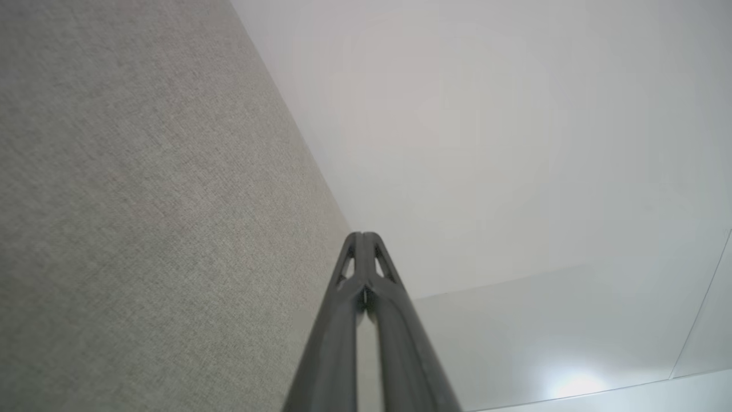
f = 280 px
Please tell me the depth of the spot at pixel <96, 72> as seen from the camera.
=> 6.2 inches
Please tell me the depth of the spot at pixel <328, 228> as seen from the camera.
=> 15.2 inches
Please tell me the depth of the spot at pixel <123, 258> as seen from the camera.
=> 5.6 inches
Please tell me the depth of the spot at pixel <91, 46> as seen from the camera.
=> 6.2 inches
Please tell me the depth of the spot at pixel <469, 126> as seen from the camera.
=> 21.7 inches
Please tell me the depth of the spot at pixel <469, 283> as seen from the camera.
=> 32.6 inches
